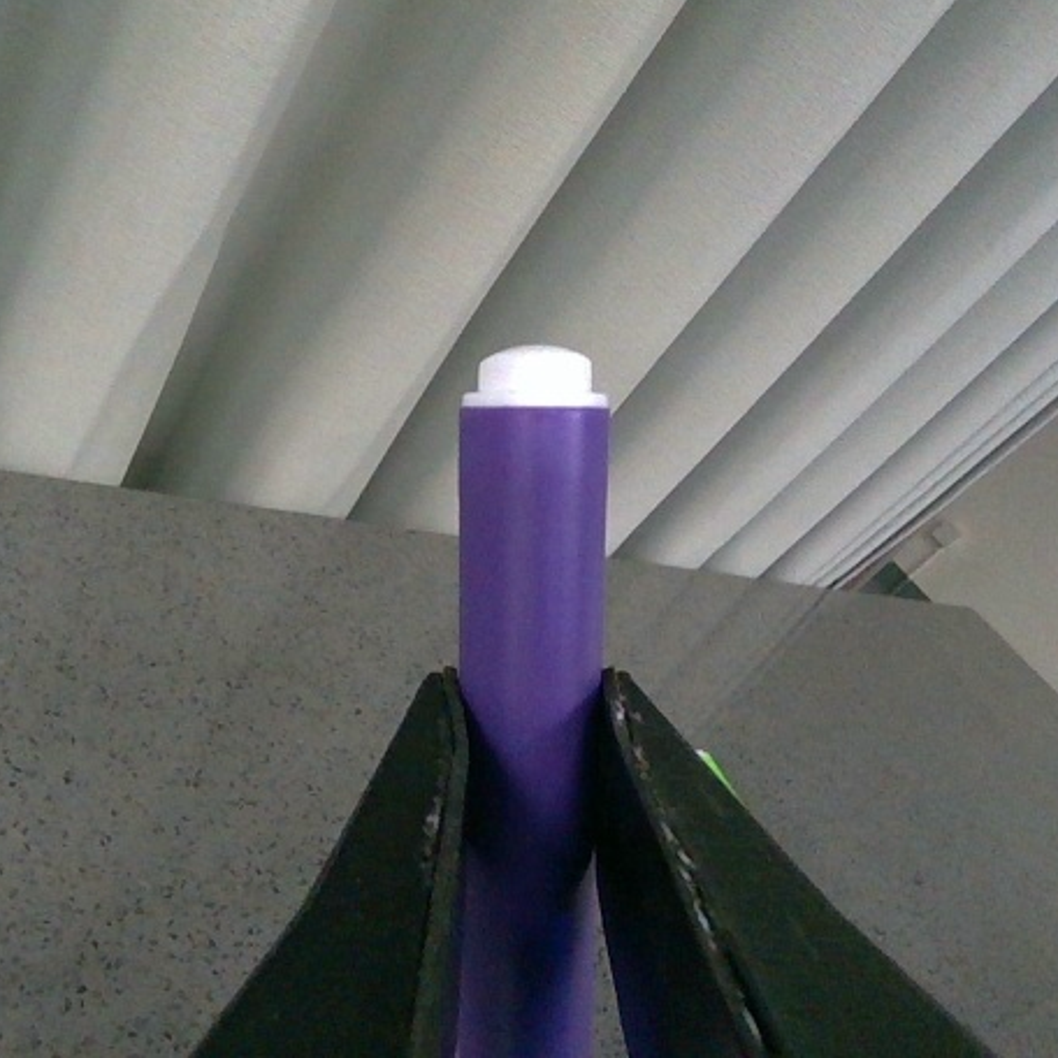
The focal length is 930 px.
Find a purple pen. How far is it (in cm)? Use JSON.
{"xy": [534, 430], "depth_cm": 8.6}
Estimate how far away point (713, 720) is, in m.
0.551
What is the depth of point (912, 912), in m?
0.501
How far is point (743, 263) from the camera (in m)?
0.507
